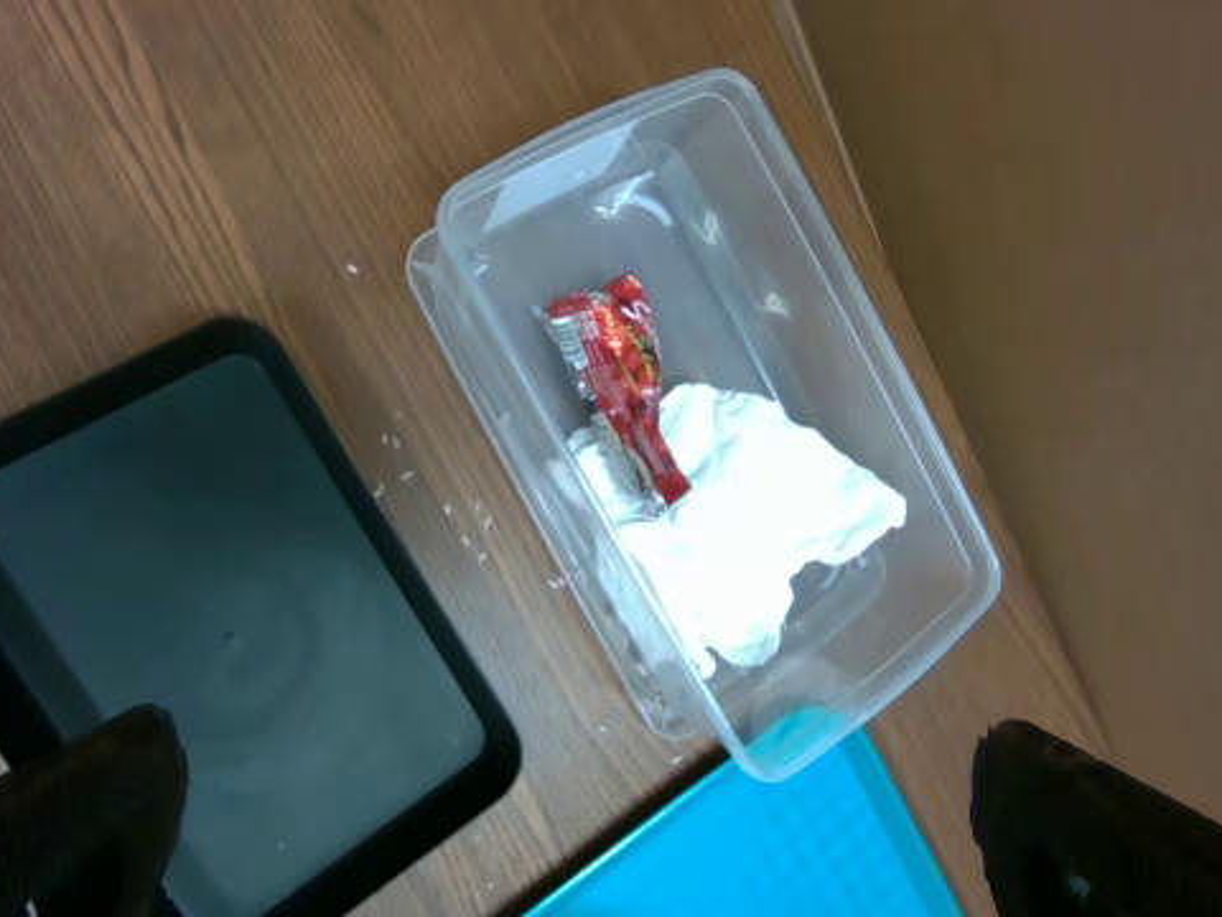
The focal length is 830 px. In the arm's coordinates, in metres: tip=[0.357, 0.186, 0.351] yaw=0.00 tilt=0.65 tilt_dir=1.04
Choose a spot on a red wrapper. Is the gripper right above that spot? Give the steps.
Red wrapper: pixel (599, 322)
Where the gripper would land: (332, 588)
Error right in the picture: about 0.136 m
Error up in the picture: about 0.148 m
Picture right, in the arm's axes = (cos(yaw), sin(yaw)) = (cos(0.00), sin(0.00)) = (1.000, 0.000)
Picture up, in the arm's axes = (-sin(yaw), cos(yaw)) = (0.000, 1.000)
Move = error right * picture right + error up * picture up = 0.136 * (1.000, 0.000) + 0.148 * (0.000, 1.000) = (0.136, 0.148) m
Goal = tip + move = (0.357, 0.186) + (0.136, 0.148) = (0.493, 0.334) m
Distance to move = sqrt(0.136^2 + 0.148^2) = 0.201 m
Lined up (within 0.02 m)? 0.201 >= 0.02, so no
